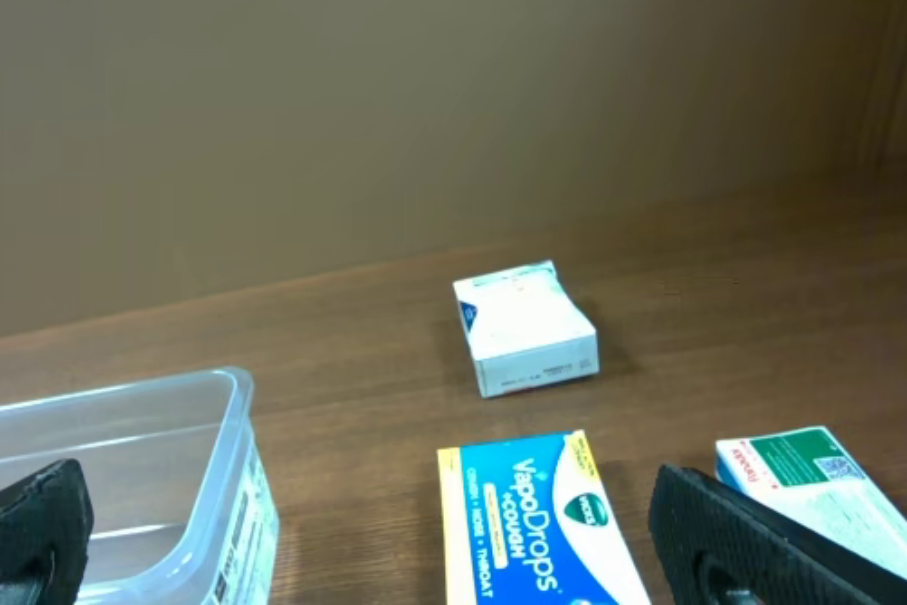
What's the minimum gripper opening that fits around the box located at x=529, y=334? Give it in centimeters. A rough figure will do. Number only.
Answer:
8
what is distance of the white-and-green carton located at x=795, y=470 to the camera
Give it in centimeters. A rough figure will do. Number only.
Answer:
27
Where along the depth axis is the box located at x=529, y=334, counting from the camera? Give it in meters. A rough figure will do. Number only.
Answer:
0.39
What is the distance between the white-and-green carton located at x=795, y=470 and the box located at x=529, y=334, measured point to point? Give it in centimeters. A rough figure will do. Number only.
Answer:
16
